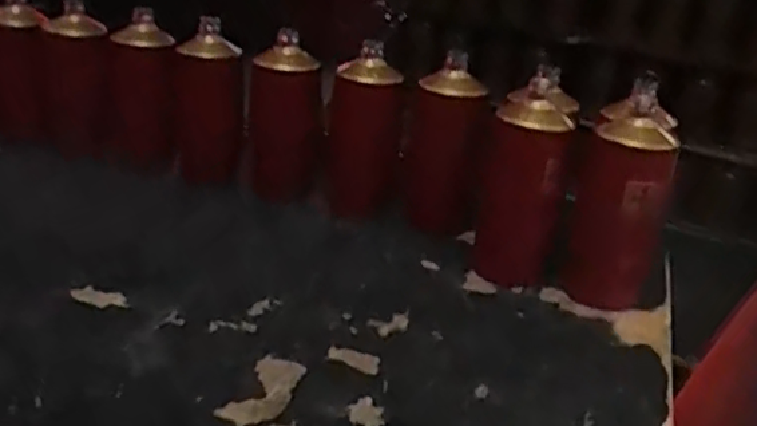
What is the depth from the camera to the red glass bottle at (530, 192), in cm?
81.3
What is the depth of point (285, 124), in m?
0.907
